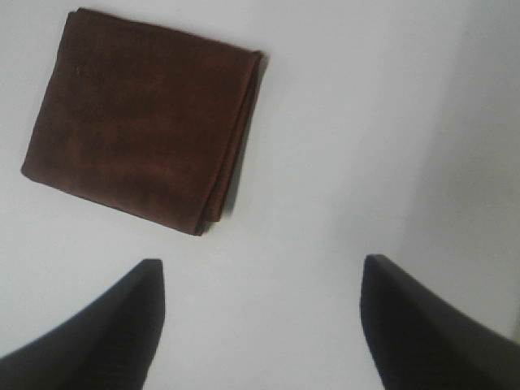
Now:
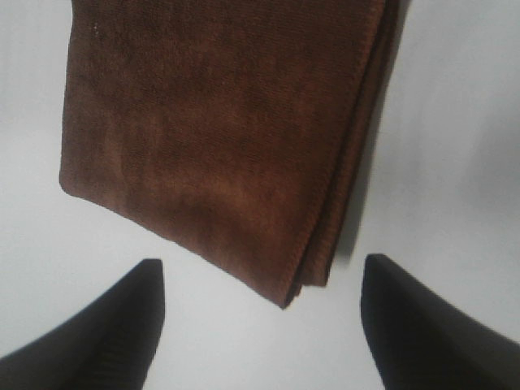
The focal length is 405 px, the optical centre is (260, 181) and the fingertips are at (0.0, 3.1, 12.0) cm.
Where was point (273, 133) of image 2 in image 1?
[191, 134]
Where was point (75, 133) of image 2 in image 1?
[45, 135]
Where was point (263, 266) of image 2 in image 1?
[182, 211]
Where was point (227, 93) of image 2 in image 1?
[164, 112]
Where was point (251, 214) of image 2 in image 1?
[174, 181]
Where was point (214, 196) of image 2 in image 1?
[150, 173]
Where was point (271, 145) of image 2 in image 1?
[190, 141]
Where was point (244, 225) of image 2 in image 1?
[169, 189]
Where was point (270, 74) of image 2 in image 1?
[191, 102]
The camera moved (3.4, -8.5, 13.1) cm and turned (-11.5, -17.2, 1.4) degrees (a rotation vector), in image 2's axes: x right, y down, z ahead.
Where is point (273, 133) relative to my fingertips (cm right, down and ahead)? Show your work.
In image 1: (191, 134)
Lens distortion: small
Without the rotation = (191, 134) rotated by (11.5, 17.2, -1.4) degrees = (311, 49)
Parallax in y = 49 − 133 = -84 px
Pixels from centre = 49 − 181 = -132 px
Depth = (focal length × move down − pixels from centre × move ahead) / parallax = (405 × (-8.5) − (-132) × 13.1) / (-84) = (-3442.5 − (-1729.2)) / (-84) = -1713.3 / (-84) = 20.4 cm
Right of the camera = (x − centre x) × depth / focal length = (273 − 260) × 20.4 / 405 = 0.7 cm
Down from the camera = (y − centre y) × depth / focal length = (133 − 181) × 20.4 / 405 = -2.4 cm
From the fingertips = (right, down, depth) − fingertips = (0.7, -2.4, 20.4) − (0.0, 3.1, 12.0) = (0.7, -5.5, 8.4) cm
If I closed now, would that point be between the fingertips? no
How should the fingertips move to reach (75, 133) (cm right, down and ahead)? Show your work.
In image 1: (45, 135)
Lens distortion: small
Without the rotation = (45, 135) rotated by (11.5, 17.2, -1.4) degrees = (176, 62)
Parallax in x = 176 − 75 = 101 px
Pixels from centre = 176 − 260 = -84 px
Depth = (focal length × move right − pixels from centre × move ahead) / parallax = (405 × 3.4 − (-84) × 13.1) / 101 = (1377 − (-1100.4)) / 101 = 2477.4 / 101 = 24.5 cm
Right of the camera ≈ -11.1 cm
Down from the camera ≈ -2.8 cm
From the fingertips = (right, down, depth) − fingertips = (-11.1, -2.8, 24.5) − (0.0, 3.1, 12.0) = (-11.1, -5.9, 12.5) cm
If I closed now, would that point be between the fingertips? no
